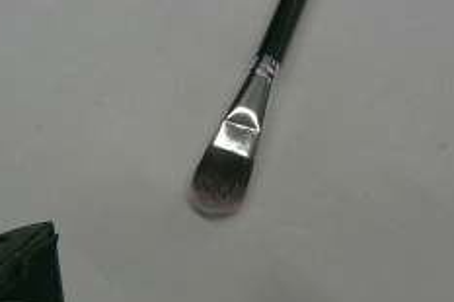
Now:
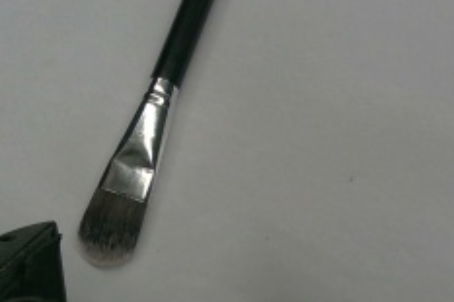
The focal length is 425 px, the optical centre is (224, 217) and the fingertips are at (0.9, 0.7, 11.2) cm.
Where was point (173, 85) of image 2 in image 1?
[276, 62]
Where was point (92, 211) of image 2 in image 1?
[204, 165]
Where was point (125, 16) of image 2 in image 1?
[229, 12]
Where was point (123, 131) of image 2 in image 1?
[231, 101]
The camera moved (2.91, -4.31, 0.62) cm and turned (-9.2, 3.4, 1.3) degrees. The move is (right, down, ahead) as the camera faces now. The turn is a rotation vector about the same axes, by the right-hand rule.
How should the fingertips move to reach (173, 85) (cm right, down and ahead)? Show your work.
In image 1: (276, 62)
Lens distortion: small
Without the rotation = (276, 62) rotated by (9.2, -3.4, -1.3) degrees = (249, -21)
Disparity in y = -21 - 85 = -106 px
Pixels from centre = -21 - 217 = -238 px
Depth = (focal length * move down - pixels from centre * move ahead) / disparity = (425 * (-4.31) - (-238) * 0.62) / (-106) = (-1831.75 - (-147.56)) / (-106) = -1684.19 / (-106) = 15.9 cm
Right of the camera = (x - centre x) * depth / focal length = (173 - 224) * 15.9 / 425 = -1.9 cm
Down from the camera = (y - centre y) * depth / focal length = (85 - 217) * 15.9 / 425 = -4.9 cm
From the fingertips = (right, down, depth) - fingertips = (-1.9, -4.9, 15.9) - (0.9, 0.7, 11.2) = (-2.8, -5.6, 4.7) cm
Between the fingers? no
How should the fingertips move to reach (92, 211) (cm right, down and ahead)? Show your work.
In image 1: (204, 165)
Lens distortion: small
Without the rotation = (204, 165) rotated by (9.2, -3.4, -1.3) degrees = (175, 94)
Disparity in y = 94 - 211 = -117 px
Pixels from centre = 94 - 217 = -123 px
Depth = (focal length * move down - pixels from centre * move ahead) / disparity = (425 * (-4.31) - (-123) * 0.62) / (-117) = (-1831.75 - (-76.26)) / (-117) = -1755.49 / (-117) = 15.0 cm
Right of the camera = (x - centre x) * depth / focal length = (92 - 224) * 15.0 / 425 = -4.7 cm
Down from the camera = (y - centre y) * depth / focal length = (211 - 217) * 15.0 / 425 = -0.2 cm
From the fingertips = (right, down, depth) - fingertips = (-4.7, -0.2, 15.0) - (0.9, 0.7, 11.2) = (-5.6, -0.9, 3.8) cm
Between the fingers? no
